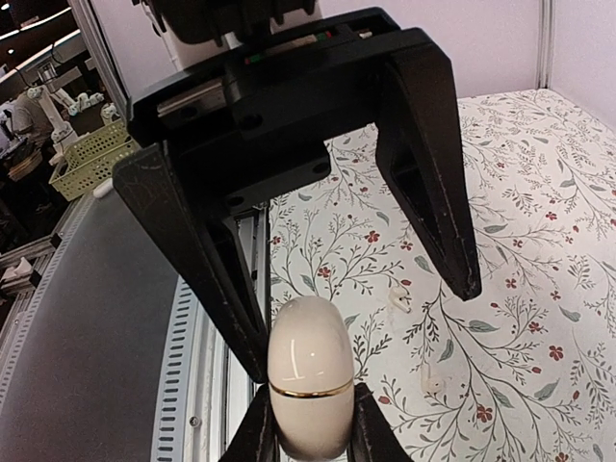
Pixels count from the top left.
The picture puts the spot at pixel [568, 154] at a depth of 43.0 cm.
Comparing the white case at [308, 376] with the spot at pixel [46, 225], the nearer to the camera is the white case at [308, 376].
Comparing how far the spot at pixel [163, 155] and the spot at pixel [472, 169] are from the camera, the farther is the spot at pixel [472, 169].
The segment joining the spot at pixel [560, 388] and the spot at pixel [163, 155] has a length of 34.1 cm.
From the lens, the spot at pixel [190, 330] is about 36.1 cm away.
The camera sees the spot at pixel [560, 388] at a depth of 21.2 cm.
